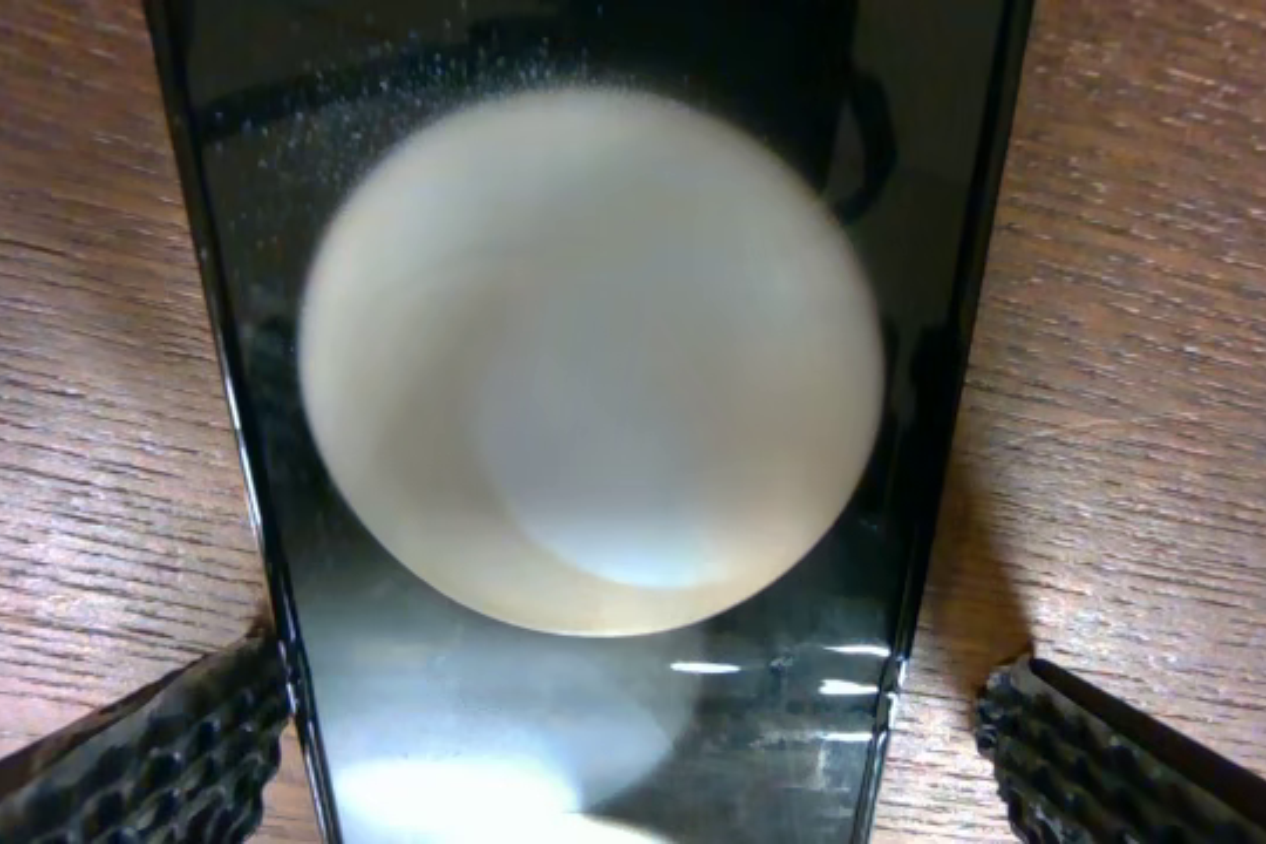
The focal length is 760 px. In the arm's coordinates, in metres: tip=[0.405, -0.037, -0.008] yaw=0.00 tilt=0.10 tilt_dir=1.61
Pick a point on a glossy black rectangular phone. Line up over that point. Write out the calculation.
Glossy black rectangular phone: at (695, 734)
Spot straight below the gripper: (645, 691)
Offset right in the image ≈ 0.006 m
Offset up in the image ≈ -0.007 m
Image right, in the arm's axes = (cos(yaw), sin(yaw)) = (cos(0.00), sin(0.00)) = (1.000, 0.000)
Image up, in the arm's axes = (-sin(yaw), cos(yaw)) = (0.000, 1.000)
Move = offset right × image right + offset up × image up = 0.006 × (1.000, 0.000) + (-0.007) × (0.000, 1.000) = (0.006, -0.007) m
Goal = tip + move = (0.405, -0.037) + (0.006, -0.007) = (0.411, -0.044) m
Distance to move = √(0.006² + (-0.007)²) = 0.009 m
Already lined up (within 0.02 m)? 0.009 < 0.02, so yes
